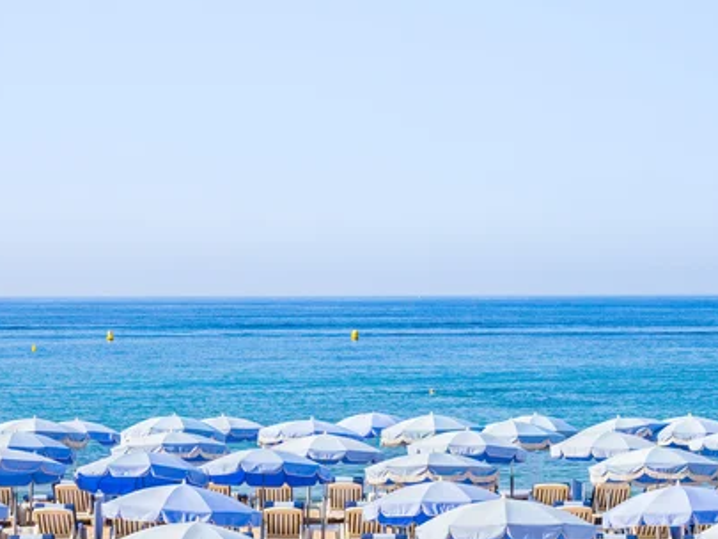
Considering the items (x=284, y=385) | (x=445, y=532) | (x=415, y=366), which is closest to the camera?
(x=445, y=532)

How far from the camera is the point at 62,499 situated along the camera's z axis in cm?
2139

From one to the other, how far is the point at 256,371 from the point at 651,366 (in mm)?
22082

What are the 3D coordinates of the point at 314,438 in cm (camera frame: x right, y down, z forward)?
(-71, 270, 2208)

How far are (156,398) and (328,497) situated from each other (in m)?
37.2

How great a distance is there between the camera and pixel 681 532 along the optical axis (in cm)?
1779

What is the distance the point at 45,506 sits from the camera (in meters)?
20.0

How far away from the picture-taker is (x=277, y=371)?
73796mm

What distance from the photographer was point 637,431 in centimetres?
2589

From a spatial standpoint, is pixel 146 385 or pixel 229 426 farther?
pixel 146 385

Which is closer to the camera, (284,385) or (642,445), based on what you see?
(642,445)

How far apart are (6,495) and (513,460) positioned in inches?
314

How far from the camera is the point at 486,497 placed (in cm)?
1685

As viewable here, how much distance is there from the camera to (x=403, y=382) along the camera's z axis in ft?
216

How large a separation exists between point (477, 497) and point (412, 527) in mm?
3039

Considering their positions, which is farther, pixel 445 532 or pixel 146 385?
pixel 146 385

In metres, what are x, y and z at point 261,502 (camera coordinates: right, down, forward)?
(-1.50, 3.59, 21.31)

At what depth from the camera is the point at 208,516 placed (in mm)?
15582

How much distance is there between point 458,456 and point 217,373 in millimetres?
52381

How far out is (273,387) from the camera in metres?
63.1

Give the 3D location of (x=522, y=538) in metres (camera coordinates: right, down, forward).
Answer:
(1.70, 2.81, 14.45)

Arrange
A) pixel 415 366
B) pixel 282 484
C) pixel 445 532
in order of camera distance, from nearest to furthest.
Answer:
pixel 445 532 → pixel 282 484 → pixel 415 366

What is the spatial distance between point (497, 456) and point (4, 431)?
8.54 m
